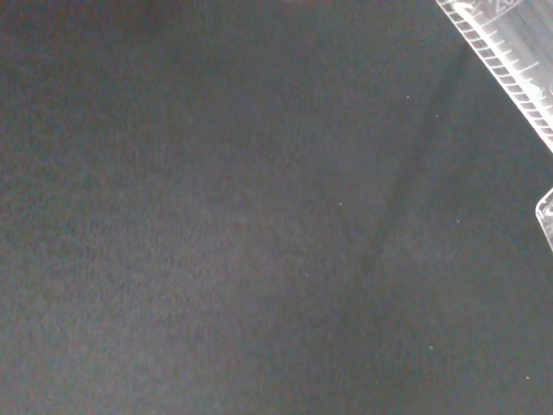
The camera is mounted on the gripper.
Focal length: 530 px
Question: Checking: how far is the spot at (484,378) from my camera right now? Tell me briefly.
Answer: The depth is 324 millimeters.

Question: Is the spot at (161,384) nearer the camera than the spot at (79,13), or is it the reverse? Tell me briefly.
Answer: The spot at (79,13) is the nearer one.

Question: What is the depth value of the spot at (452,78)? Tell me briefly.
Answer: 281 millimeters, roughly.

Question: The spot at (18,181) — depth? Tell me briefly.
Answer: Somewhere near 248 millimeters.

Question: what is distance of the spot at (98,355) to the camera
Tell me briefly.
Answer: It's 272 millimeters away.

